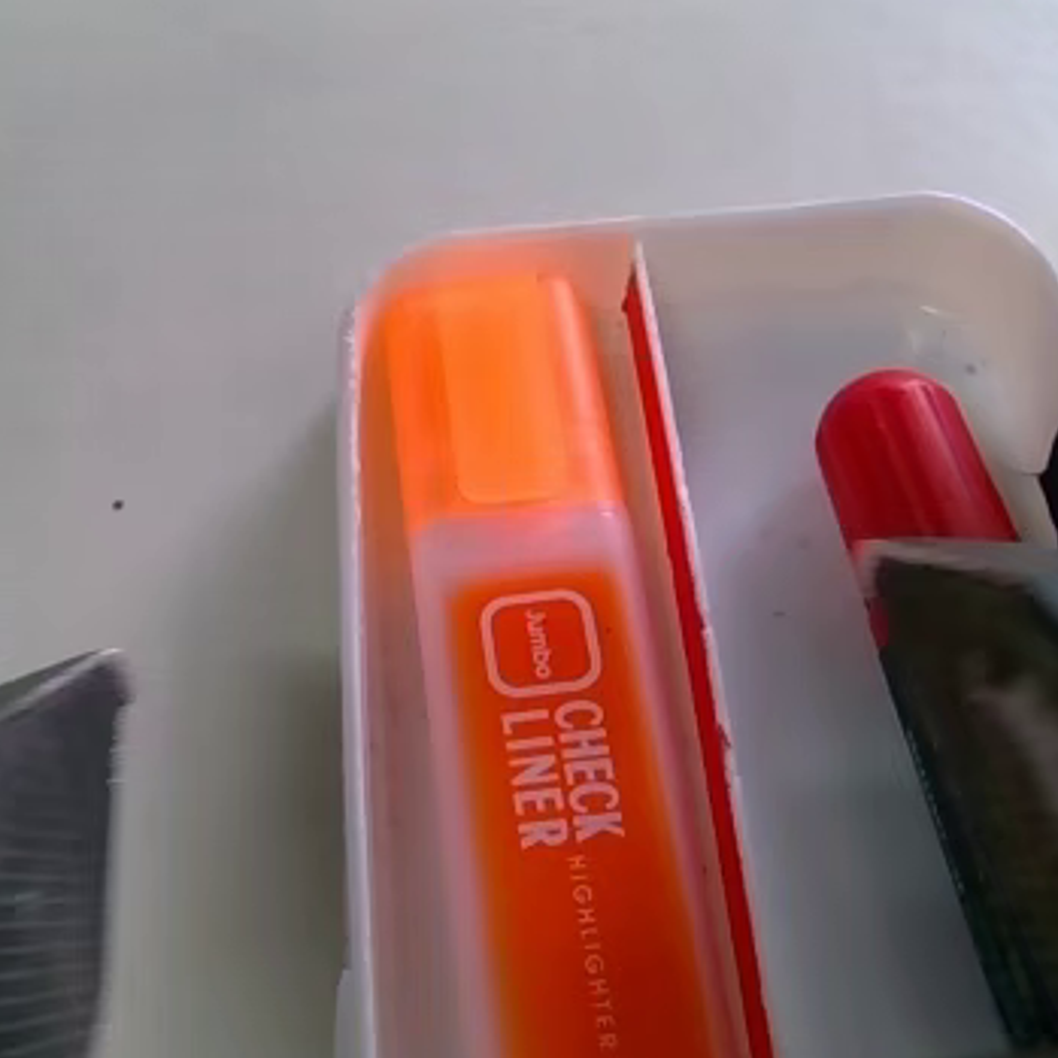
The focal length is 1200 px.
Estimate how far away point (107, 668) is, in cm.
10.2
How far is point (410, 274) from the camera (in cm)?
16.5
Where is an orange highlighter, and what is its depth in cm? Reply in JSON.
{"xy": [538, 716], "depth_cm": 12.2}
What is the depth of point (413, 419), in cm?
14.0
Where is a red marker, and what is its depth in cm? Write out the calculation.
Location: (907, 465)
Opposite edges: (828, 496), (974, 445)
Span in the image = √((974 - 828)² + (496 - 445)²) = 155 px
Physical span ≈ 1.7 cm
Distance = focal length · physical span / span in the image = 1200 · 1.7 / 155 = 13.2 cm
